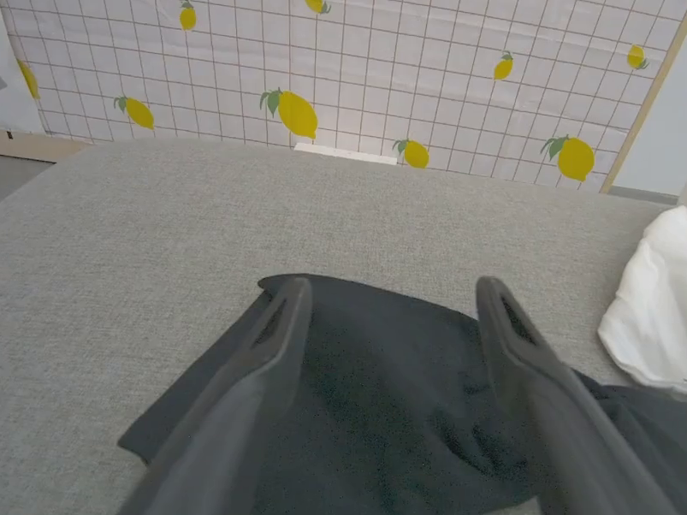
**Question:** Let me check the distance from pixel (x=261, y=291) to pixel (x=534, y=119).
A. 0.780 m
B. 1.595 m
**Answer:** A.

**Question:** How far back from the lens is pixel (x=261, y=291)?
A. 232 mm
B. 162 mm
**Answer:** A.

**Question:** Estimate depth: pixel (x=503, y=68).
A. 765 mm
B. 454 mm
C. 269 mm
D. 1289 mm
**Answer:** A.

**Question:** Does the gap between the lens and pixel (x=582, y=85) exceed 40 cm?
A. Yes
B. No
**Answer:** A.

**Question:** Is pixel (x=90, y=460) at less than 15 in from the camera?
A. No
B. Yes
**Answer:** B.

